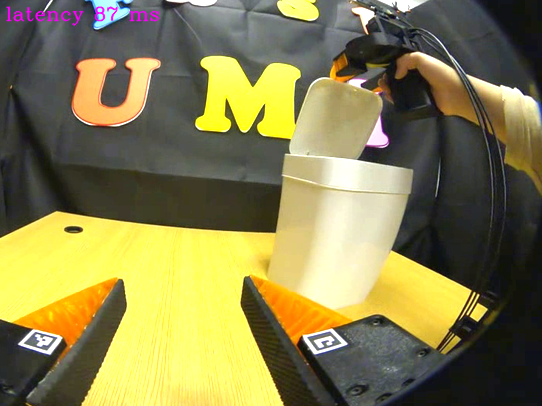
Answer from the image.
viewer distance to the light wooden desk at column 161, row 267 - 0.423m.
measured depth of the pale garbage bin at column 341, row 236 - 0.327m.
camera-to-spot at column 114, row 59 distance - 0.529m.
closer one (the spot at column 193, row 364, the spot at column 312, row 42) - The spot at column 193, row 364.
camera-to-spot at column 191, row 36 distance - 0.607m.
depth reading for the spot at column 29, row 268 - 0.255m.
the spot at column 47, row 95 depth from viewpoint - 0.454m.
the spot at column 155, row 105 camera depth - 0.609m.
